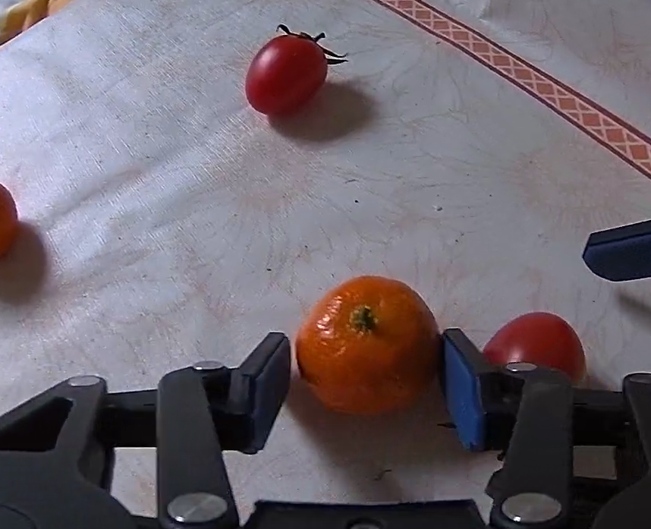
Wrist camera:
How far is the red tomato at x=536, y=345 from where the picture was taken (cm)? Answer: 13.6 cm from the camera.
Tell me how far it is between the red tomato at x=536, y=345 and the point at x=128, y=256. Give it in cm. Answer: Around 14.2 cm.
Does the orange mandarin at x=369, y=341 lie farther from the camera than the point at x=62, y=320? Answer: no
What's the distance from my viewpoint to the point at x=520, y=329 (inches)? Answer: Looks like 5.5 in.
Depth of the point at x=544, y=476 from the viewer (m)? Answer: About 0.069 m.
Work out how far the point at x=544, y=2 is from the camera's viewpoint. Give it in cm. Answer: Approximately 21.5 cm.
